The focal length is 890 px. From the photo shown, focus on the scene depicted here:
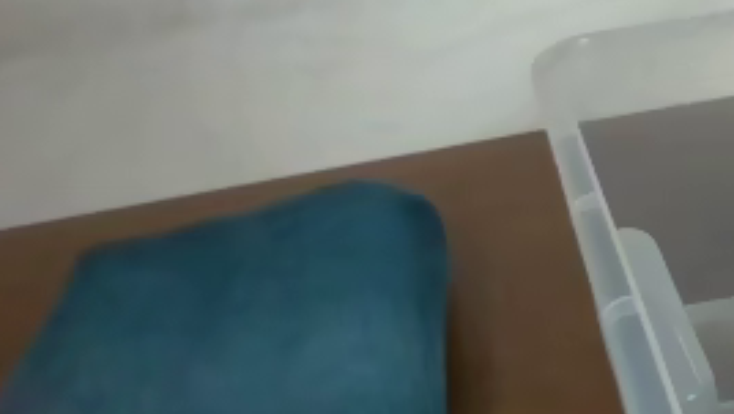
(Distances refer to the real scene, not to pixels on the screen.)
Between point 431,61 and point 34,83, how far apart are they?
26.5 cm

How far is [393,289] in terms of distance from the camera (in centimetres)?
38.9

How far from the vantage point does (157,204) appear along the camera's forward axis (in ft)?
2.187

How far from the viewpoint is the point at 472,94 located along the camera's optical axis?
61.6cm

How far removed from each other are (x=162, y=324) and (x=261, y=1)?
0.276 metres

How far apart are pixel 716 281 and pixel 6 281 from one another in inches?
17.45

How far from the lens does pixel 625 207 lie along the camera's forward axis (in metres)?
0.371

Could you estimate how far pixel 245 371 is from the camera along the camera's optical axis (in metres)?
0.354

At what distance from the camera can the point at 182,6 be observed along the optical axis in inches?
23.91

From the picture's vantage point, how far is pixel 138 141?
651 mm

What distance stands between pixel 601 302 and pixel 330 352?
0.177 meters

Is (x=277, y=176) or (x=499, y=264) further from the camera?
(x=277, y=176)

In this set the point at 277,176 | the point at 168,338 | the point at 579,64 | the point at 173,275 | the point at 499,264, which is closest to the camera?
the point at 579,64

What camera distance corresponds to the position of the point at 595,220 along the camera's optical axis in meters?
0.225

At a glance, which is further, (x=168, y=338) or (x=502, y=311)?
(x=502, y=311)

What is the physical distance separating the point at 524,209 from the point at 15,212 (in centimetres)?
37.6

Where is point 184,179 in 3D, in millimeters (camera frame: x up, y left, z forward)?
(19, 126, 662)

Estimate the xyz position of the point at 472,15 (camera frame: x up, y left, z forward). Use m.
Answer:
(0.127, -0.071, 0.592)

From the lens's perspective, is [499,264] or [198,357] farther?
[499,264]

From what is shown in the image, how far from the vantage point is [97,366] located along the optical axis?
1.238ft

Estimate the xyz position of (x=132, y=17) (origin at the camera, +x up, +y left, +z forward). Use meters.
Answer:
(0.121, 0.148, 0.613)

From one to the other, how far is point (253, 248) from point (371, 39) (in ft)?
0.735

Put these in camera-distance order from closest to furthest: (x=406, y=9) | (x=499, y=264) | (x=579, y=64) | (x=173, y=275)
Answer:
(x=579, y=64) < (x=173, y=275) < (x=499, y=264) < (x=406, y=9)
